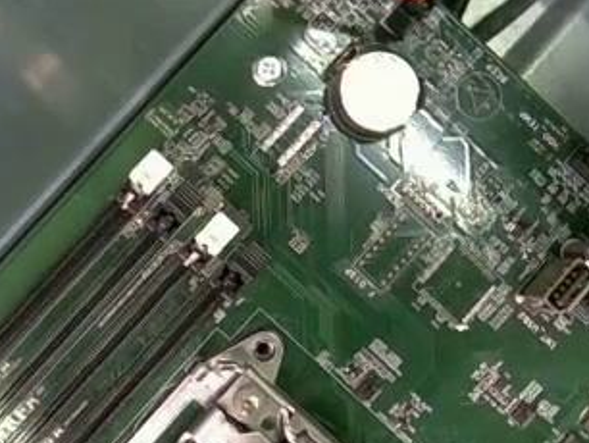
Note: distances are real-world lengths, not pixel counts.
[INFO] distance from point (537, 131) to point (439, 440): 0.083 metres.
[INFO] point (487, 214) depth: 0.203 metres.
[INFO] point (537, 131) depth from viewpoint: 0.206 metres.
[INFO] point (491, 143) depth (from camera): 0.204 metres.
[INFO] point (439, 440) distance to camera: 0.198 metres.
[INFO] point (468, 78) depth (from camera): 0.204 metres.
